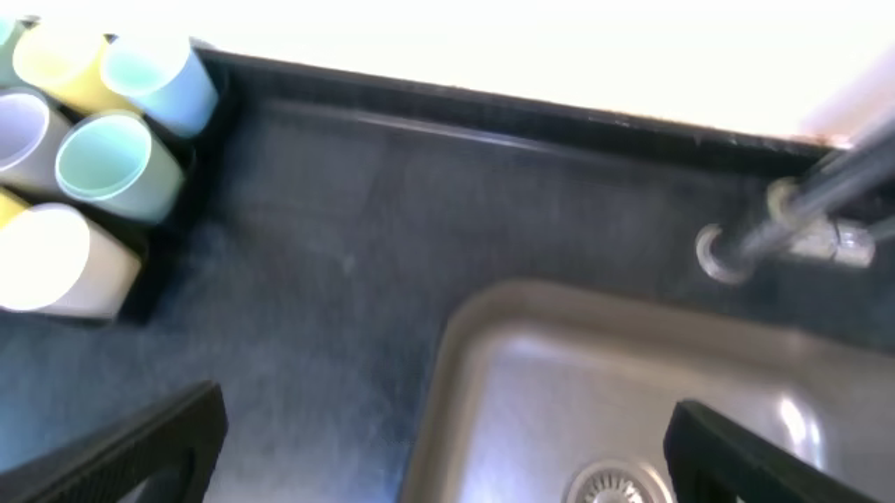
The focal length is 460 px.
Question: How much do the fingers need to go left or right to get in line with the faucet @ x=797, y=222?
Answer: right 8.8 in

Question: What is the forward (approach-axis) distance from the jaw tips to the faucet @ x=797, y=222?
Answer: about 8.0 in

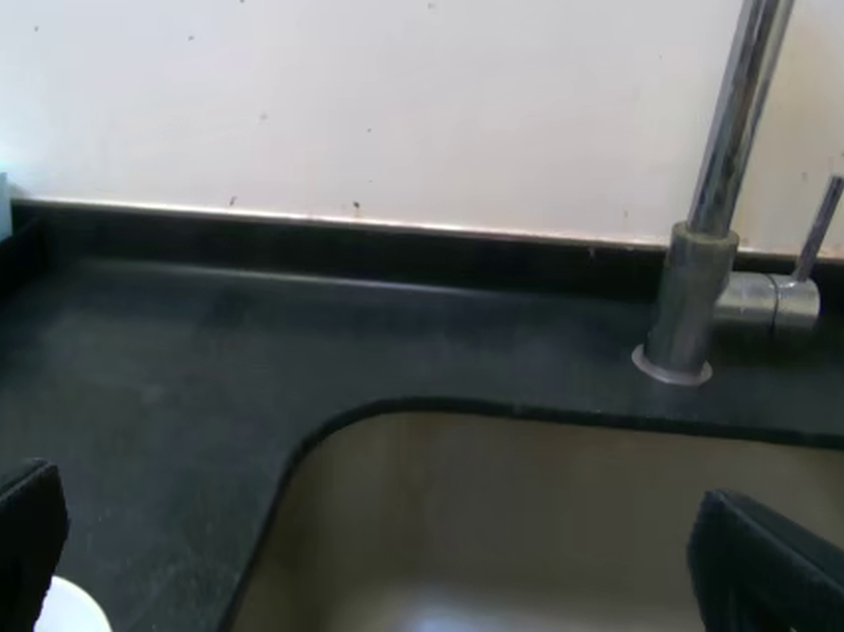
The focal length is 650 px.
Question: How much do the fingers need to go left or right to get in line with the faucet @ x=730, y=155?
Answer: right 7.1 in

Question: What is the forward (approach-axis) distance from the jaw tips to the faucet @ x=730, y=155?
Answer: about 10.4 in

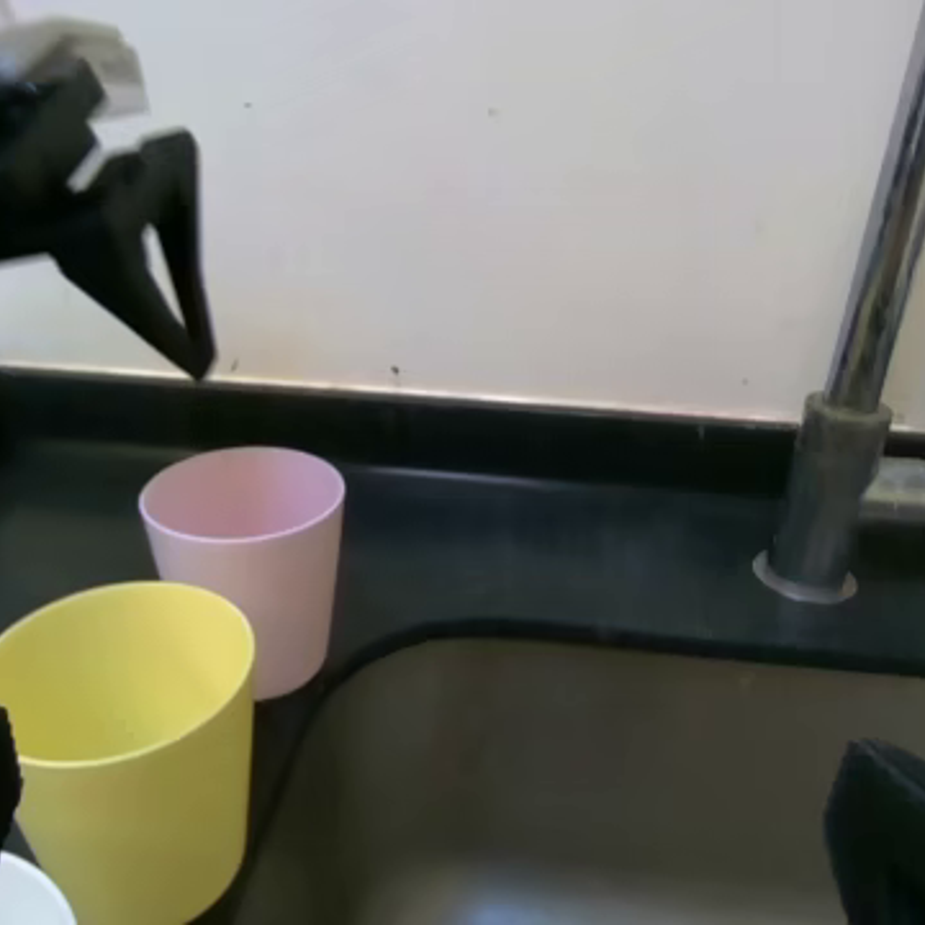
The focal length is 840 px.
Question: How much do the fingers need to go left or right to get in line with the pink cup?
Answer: left 2.5 in

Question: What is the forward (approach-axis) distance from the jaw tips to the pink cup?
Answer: about 6.6 in

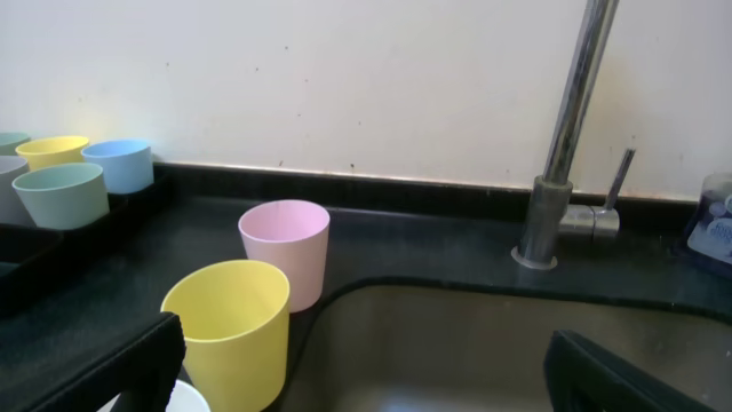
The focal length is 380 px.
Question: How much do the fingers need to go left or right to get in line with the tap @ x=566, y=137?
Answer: right 7.1 in

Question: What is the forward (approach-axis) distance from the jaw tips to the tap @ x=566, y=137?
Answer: about 10.5 in

